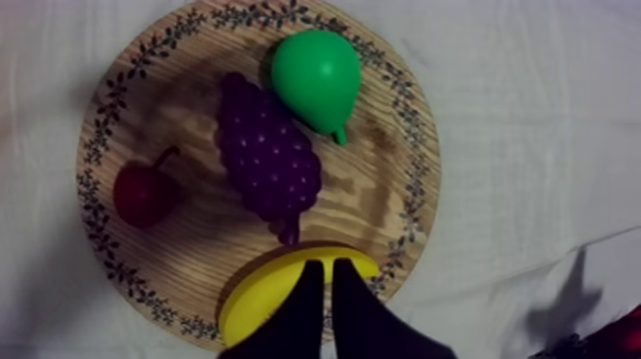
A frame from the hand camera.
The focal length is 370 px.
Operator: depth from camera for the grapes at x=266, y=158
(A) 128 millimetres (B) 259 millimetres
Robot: B
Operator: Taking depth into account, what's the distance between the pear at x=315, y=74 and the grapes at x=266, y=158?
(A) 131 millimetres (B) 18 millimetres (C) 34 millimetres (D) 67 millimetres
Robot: D
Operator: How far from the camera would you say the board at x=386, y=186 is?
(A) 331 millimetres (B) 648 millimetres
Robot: A
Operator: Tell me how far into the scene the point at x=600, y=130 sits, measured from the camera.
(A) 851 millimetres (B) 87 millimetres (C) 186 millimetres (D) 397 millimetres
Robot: D
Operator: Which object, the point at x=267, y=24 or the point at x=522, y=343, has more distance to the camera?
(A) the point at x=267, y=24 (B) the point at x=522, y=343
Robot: B
